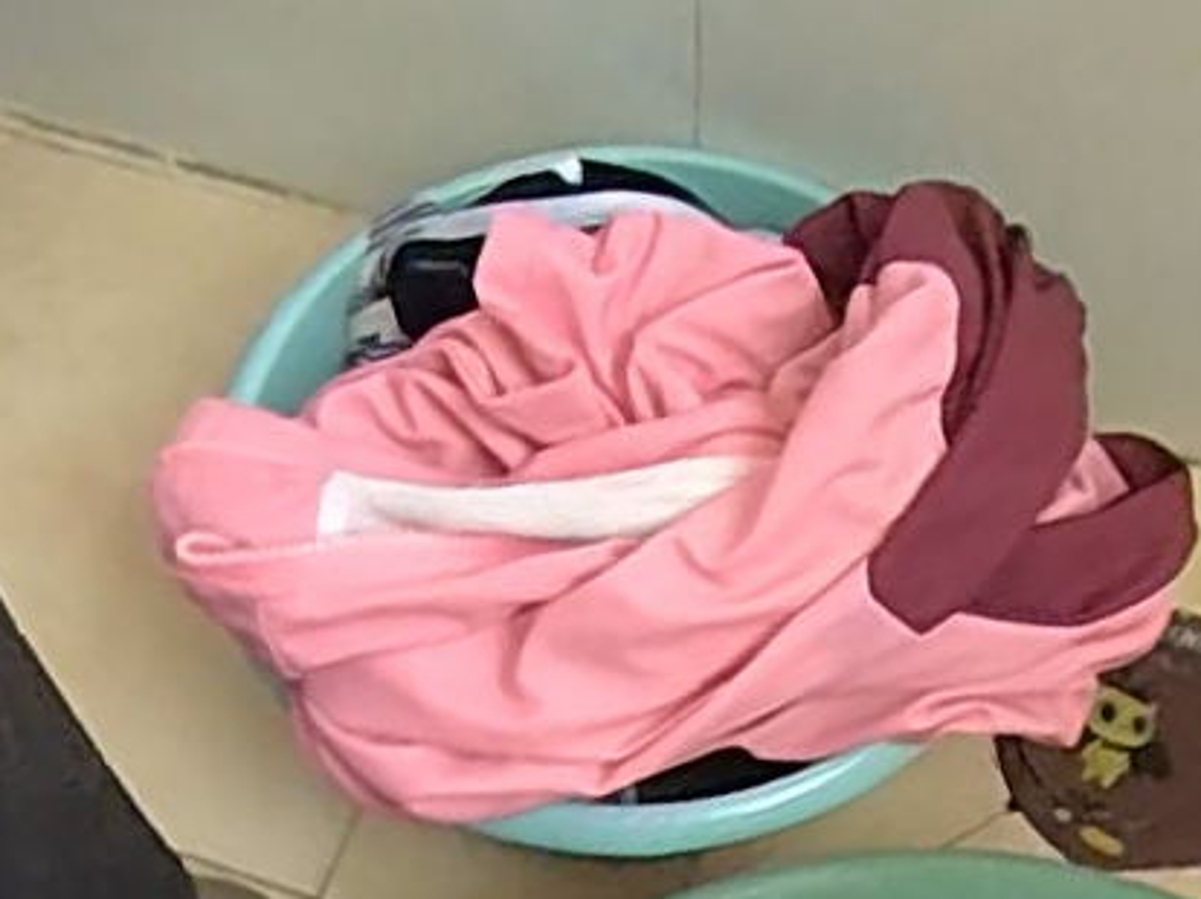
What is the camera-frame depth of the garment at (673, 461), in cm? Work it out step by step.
Opposite edges: (189, 592), (1183, 461)
Real size across the line of sight ≈ 31.1 cm
Size in pixels = √((1183 - 189)² + (592 - 461)²) = 1003 px
Focal length ≈ 1730 px
Distance = focal length · real size / size in pixels = 1730 · 31.1 / 1003 = 53.6 cm
